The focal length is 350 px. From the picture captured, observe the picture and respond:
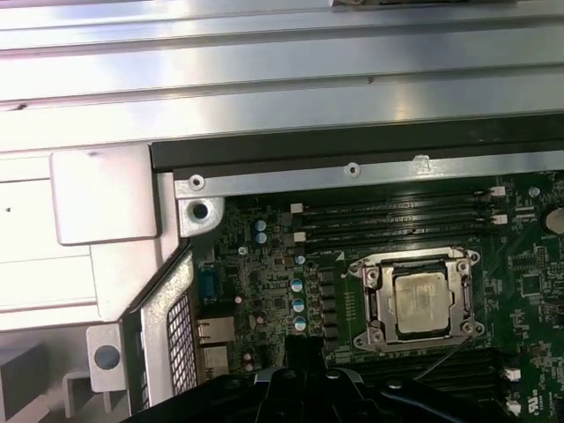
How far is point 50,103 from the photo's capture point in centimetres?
27.4

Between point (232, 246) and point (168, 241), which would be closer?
point (168, 241)

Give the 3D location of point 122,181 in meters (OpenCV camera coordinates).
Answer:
(-0.049, -0.011, 0.108)

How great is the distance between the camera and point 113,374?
125 millimetres

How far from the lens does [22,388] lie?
247 mm

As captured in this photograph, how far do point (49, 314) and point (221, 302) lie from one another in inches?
5.45

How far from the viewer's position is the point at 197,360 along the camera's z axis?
228 millimetres

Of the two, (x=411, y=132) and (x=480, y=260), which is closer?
(x=411, y=132)

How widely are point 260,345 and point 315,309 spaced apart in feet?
0.161

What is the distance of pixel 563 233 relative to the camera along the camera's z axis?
271 millimetres

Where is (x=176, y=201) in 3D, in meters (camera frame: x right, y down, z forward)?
(-0.033, -0.005, 0.112)

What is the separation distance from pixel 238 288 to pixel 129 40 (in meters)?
0.213

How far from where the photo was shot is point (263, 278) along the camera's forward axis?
261 mm

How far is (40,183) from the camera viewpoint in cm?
27.3

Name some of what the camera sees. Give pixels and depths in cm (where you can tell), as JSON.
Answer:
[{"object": "thin wire lever", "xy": [443, 359]}, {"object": "cpu cover", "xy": [374, 295], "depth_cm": 26.0}]

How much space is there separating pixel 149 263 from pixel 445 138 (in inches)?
4.09

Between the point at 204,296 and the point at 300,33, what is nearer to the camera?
the point at 204,296

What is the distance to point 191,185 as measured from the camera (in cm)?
11.1
